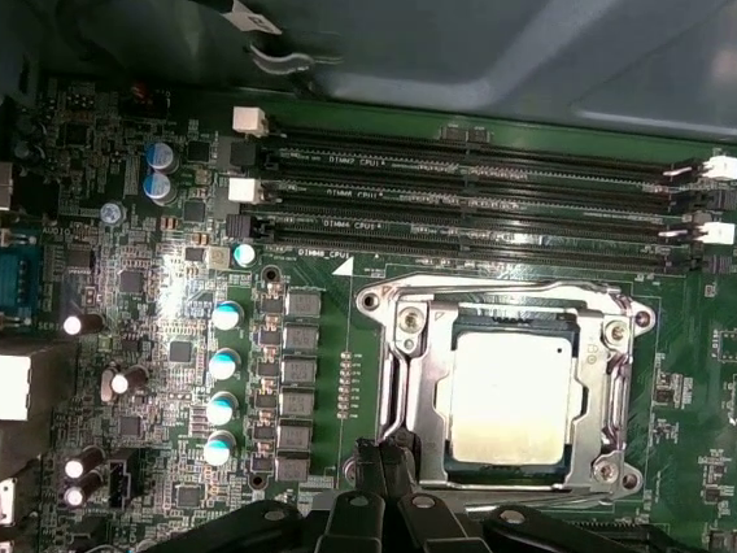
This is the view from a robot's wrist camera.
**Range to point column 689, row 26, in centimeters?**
11.4

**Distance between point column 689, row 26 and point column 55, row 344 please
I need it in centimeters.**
18.1

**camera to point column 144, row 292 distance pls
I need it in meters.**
0.160

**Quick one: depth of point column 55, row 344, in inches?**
5.8

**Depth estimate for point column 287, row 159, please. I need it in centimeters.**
16.3

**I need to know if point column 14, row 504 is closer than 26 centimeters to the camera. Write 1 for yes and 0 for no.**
1

